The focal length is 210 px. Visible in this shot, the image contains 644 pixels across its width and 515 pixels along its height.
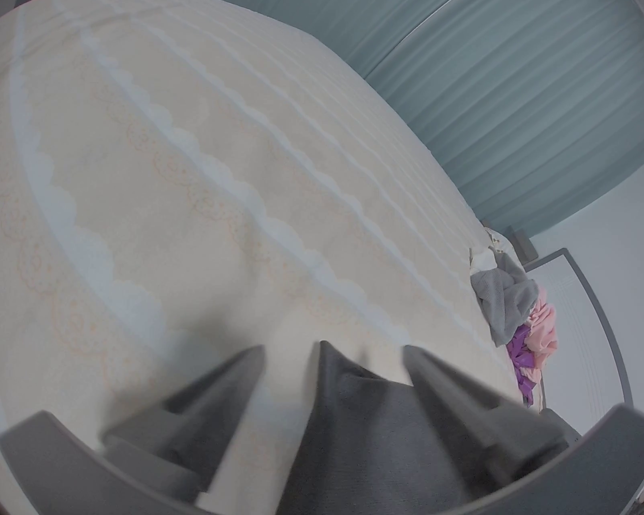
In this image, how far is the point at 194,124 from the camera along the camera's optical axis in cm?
10.9

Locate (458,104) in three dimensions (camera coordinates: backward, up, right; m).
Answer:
(-0.922, 0.932, 0.822)

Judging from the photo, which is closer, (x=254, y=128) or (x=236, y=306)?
(x=236, y=306)

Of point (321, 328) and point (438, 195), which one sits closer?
point (321, 328)

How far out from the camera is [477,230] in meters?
0.703

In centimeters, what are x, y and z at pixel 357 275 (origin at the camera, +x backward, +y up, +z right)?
(-14.2, -1.2, 2.4)

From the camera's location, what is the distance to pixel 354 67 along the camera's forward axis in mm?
1001

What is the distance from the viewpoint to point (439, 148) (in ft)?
3.762

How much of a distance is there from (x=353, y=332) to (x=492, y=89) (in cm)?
156.6

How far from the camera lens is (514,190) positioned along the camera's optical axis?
1073 mm

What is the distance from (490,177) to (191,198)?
166.6cm

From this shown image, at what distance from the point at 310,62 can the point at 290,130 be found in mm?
369

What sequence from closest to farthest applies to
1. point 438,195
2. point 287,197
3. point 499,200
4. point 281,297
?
point 281,297
point 287,197
point 438,195
point 499,200

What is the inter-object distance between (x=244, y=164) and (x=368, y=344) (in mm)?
136

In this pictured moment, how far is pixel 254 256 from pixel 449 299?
0.234 m

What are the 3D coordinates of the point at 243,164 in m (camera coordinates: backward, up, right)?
(-0.121, 0.058, -0.050)

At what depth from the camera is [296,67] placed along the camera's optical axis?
10.80 inches

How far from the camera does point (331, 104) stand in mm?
277

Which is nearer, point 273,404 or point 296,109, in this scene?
point 273,404

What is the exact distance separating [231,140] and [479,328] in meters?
0.387

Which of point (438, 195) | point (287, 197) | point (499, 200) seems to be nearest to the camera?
point (287, 197)

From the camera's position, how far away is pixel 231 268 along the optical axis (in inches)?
3.62

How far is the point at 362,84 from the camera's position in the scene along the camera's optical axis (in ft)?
2.166
